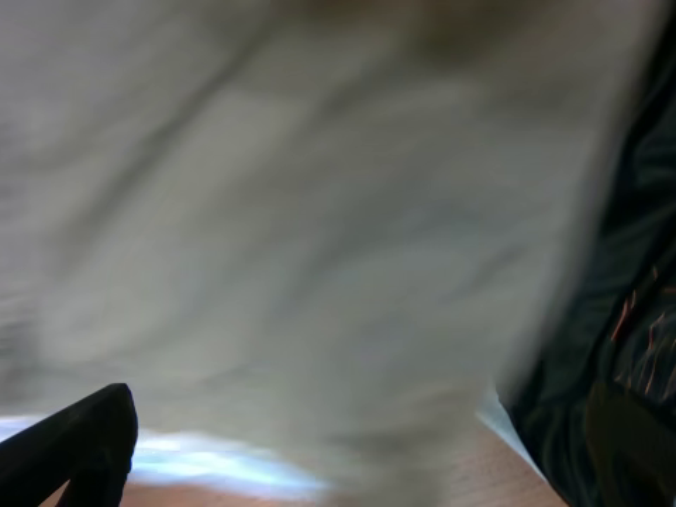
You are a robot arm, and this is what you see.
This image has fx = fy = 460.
<question>What is the depth value of pixel (523, 376)? A rough figure will do. Don't use digits.</question>
<answer>twenty-five centimetres</answer>
<question>Does pixel (82, 358) fall at a range of less than 10 centimetres from the camera? (Y/N)</question>
<answer>N</answer>
<question>Of pixel (403, 434) and pixel (333, 199), which has the smaller depth?</question>
<answer>pixel (333, 199)</answer>
<question>Which is farther from the spot the photo was taken from, pixel (476, 479) or pixel (230, 21)?</question>
<answer>pixel (476, 479)</answer>
<question>In this picture, how far from the camera is pixel (31, 224)? A rough figure will do. Don't use digits.</question>
<answer>twenty-four centimetres</answer>
